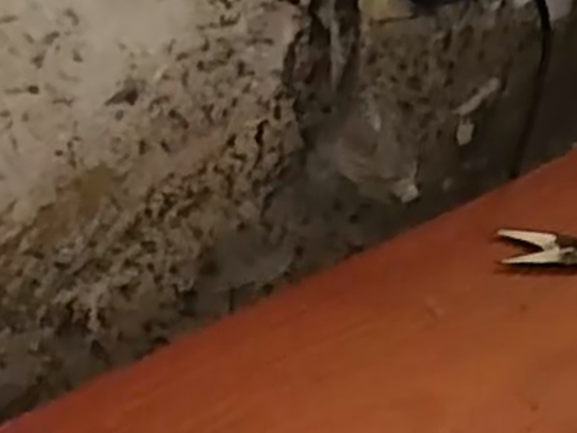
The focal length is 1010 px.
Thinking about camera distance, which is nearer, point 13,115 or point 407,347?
point 13,115

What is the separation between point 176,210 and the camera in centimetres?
75.5

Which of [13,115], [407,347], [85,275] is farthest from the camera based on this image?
[85,275]

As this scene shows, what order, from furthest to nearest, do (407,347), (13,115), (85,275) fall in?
1. (85,275)
2. (407,347)
3. (13,115)

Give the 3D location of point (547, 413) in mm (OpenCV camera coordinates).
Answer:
(167, 127, 642)

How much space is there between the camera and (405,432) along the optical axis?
0.64 meters

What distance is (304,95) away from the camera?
0.75 m

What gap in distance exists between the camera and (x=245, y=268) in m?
0.87

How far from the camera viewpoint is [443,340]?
0.68 meters

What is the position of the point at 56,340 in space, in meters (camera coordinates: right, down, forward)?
(-0.176, 0.094, 0.778)

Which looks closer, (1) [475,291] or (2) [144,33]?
(2) [144,33]

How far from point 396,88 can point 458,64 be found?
0.06 m

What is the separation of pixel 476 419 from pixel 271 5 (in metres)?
0.30

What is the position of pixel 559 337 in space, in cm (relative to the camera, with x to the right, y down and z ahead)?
(18.5, 8.3, 68.1)

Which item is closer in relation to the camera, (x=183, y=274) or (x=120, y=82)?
(x=120, y=82)

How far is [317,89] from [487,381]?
24.6cm

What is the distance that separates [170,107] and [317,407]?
0.22 m

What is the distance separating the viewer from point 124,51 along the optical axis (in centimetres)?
62.7

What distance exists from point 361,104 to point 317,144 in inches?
2.02

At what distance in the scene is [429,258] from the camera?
72.4cm

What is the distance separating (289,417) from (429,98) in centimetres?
33.0

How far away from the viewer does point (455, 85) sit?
852mm

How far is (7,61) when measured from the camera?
0.58 metres
